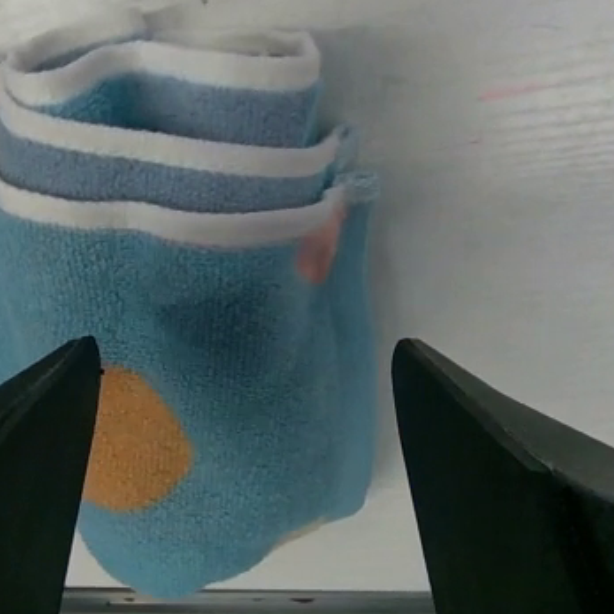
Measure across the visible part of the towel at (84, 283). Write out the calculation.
True size ≈ 15.3 cm
Endpoints: (52, 34), (122, 580)
Apparent size = sqrt((122 - 52)^2 + (580 - 34)^2) = 550 px
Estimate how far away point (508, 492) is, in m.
0.084
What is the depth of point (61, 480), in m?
0.120
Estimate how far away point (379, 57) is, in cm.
17.6
